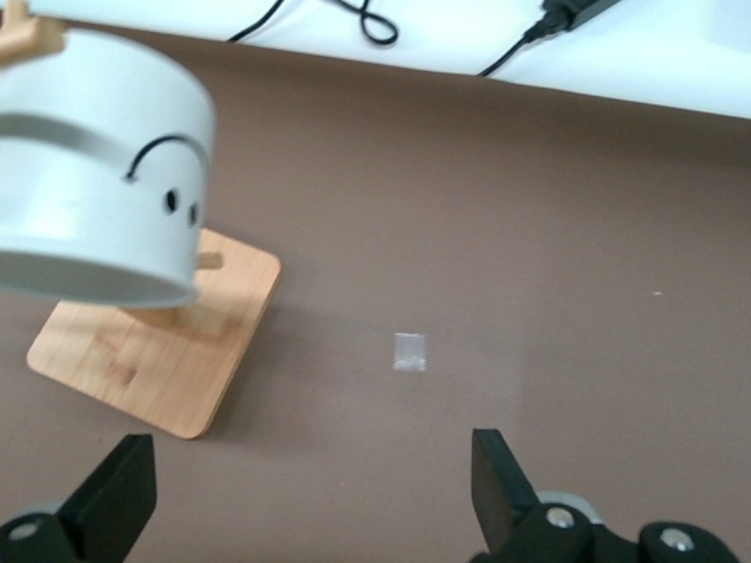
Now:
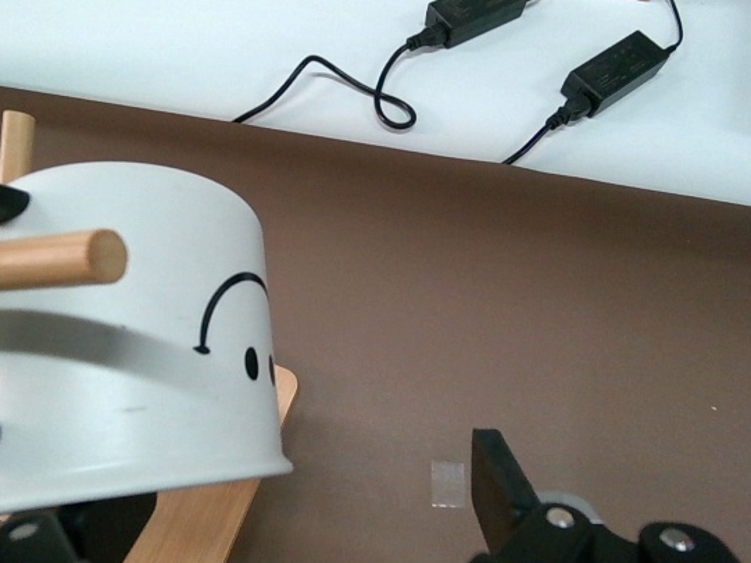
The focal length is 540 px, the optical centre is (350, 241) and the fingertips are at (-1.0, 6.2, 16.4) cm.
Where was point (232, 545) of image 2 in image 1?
[223, 395]
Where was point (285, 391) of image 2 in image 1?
[267, 271]
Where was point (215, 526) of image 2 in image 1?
[208, 379]
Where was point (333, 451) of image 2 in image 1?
[310, 323]
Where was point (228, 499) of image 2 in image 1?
[218, 359]
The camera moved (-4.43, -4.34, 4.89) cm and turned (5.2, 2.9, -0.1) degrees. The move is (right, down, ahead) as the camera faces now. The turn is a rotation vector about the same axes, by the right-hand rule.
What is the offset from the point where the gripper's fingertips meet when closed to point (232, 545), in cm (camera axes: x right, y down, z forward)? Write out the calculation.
Same point in image 1: (223, 395)
Lens distortion: small
With the camera's turn undone = (223, 395) rotated by (-5.2, -2.9, 0.1) degrees = (189, 452)
Parallax in y = 452 - 545 = -93 px
Pixels from centre = 452 - 241 = 211 px
Depth = (focal length * move down - pixels from centre * move ahead) / parallax = (540 * (-4.34) - 211 * 4.89) / (-93) = (-2343.6 - 1031.79) / (-93) = -3375.39 / (-93) = 36.3 cm
Right of the camera ~ -8.0 cm
Down from the camera ~ 20.7 cm
From the fingertips = (right, down, depth) - fingertips = (-8.0, 20.7, 36.3) - (-1.0, 6.2, 16.4) = (-7.0, 14.5, 19.9) cm
Would the fingertips close on that exact spot? no
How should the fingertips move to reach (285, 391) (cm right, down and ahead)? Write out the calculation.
Same point in image 1: (267, 271)
Lens distortion: small
With the camera's turn undone = (267, 271) rotated by (-5.2, -2.9, 0.1) degrees = (238, 321)
Parallax in y = 321 - 391 = -70 px
Pixels from centre = 321 - 241 = 80 px
Depth = (focal length * move down - pixels from centre * move ahead) / parallax = (540 * (-4.34) - 80 * 4.89) / (-70) = (-2343.6 - 391.2) / (-70) = -2734.8 / (-70) = 39.1 cm
Right of the camera = (x - centre x) * depth / focal length = (285 - 350) * 39.1 / 540 = -4.7 cm
Down from the camera = (y - centre y) * depth / focal length = (391 - 241) * 39.1 / 540 = 10.9 cm
From the fingertips = (right, down, depth) - fingertips = (-4.7, 10.9, 39.1) - (-1.0, 6.2, 16.4) = (-3.7, 4.7, 22.7) cm
Would the fingertips close on that exact spot? no
